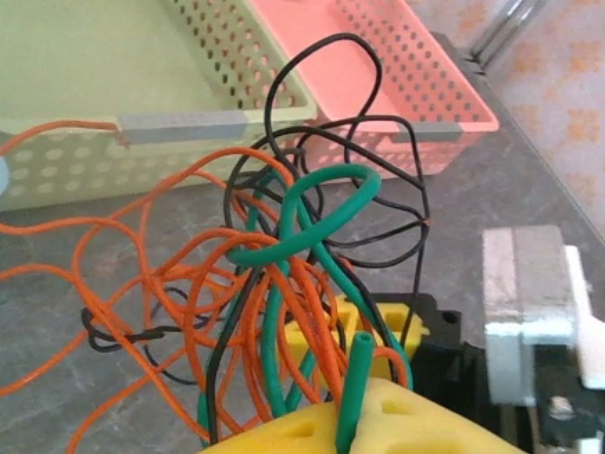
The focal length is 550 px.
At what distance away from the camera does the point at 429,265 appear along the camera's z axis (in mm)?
461

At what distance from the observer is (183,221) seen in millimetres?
377

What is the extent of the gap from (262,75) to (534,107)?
546 millimetres

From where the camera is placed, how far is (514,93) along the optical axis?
2.717 ft

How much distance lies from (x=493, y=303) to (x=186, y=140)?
0.747ft

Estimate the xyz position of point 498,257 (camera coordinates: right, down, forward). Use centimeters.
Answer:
(5.6, 0.9, 15.3)

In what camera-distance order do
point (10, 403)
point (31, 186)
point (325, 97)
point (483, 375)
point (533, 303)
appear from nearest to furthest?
point (533, 303)
point (483, 375)
point (10, 403)
point (31, 186)
point (325, 97)

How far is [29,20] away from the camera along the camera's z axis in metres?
0.421

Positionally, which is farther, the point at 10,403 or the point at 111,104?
the point at 111,104

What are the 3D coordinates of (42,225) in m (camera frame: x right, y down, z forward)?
(-0.151, -0.001, 0.327)

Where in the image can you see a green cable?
(357, 386)

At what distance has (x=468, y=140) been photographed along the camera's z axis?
1.643 ft

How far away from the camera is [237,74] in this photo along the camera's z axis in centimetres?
44.1

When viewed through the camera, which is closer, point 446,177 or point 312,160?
point 312,160

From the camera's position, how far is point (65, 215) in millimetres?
340

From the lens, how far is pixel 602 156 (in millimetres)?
720

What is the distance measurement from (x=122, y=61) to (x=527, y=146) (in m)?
0.506
